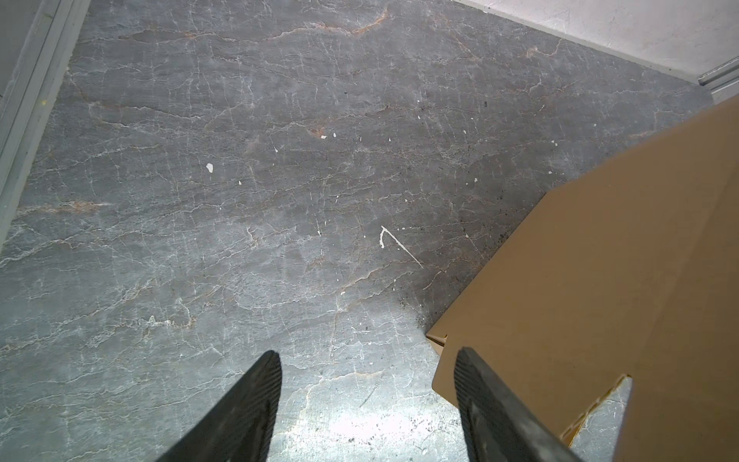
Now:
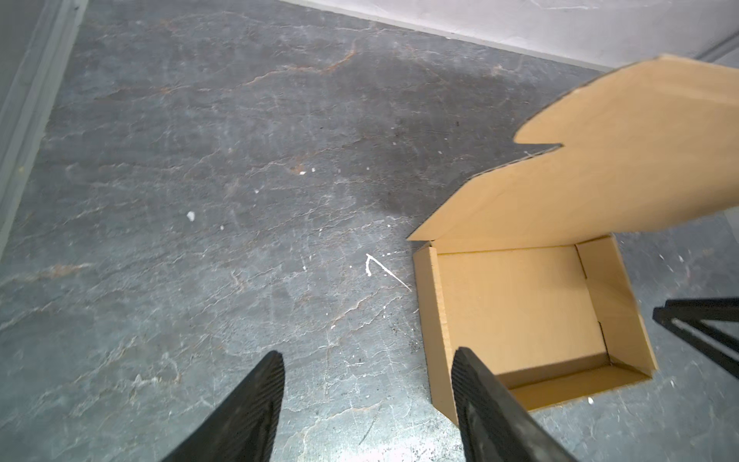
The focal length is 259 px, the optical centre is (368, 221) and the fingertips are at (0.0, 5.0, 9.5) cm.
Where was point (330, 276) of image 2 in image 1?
[344, 243]
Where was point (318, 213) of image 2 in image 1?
[336, 180]
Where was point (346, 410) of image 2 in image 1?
[350, 374]
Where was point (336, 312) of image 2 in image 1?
[347, 279]
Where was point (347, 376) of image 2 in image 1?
[353, 341]
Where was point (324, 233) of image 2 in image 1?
[340, 200]
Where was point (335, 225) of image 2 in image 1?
[352, 194]
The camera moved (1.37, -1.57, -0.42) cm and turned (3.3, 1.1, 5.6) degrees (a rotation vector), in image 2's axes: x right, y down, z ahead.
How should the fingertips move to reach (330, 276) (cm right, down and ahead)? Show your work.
In image 1: (344, 243)
Lens distortion: small, but non-square pixels can throw off triangulation
Depth ≈ 30.2 cm
Right of the camera ≈ -4.5 cm
Down from the camera ≈ 6.0 cm
From the fingertips = (right, down, depth) - fingertips = (-4.5, 6.0, 30.2) - (0.0, 5.0, 9.5) = (-4.5, 1.0, 20.7) cm
Would the fingertips close on that exact spot? no
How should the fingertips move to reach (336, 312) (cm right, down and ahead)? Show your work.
In image 1: (347, 279)
Lens distortion: small, but non-square pixels can throw off triangulation
Depth ≈ 29.3 cm
Right of the camera ≈ -3.6 cm
Down from the camera ≈ 9.7 cm
From the fingertips = (right, down, depth) - fingertips = (-3.6, 9.7, 29.3) - (0.0, 5.0, 9.5) = (-3.6, 4.7, 19.8) cm
Would the fingertips close on that exact spot? no
